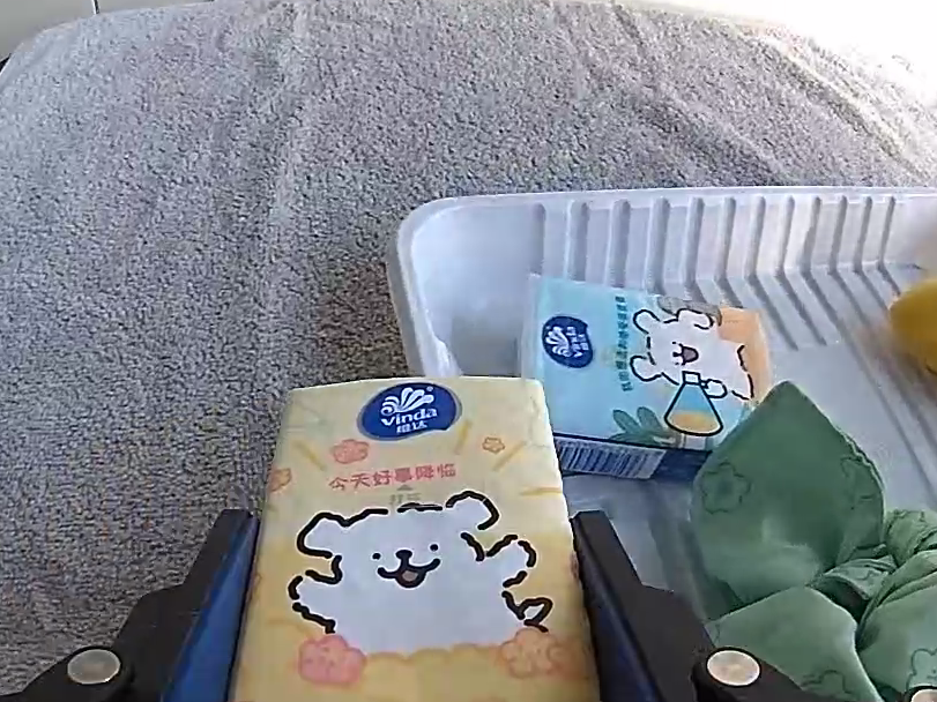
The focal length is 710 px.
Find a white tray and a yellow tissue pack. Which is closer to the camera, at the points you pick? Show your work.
White tray: pixel (822, 259), depth: about 24.9 cm
Yellow tissue pack: pixel (417, 624), depth: about 9.5 cm
Comparison: 9.5 < 24.9
Closer: yellow tissue pack
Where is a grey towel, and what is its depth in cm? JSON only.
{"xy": [155, 233], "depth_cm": 24.7}
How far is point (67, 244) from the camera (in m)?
0.244
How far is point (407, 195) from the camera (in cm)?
26.5
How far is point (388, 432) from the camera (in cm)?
12.3
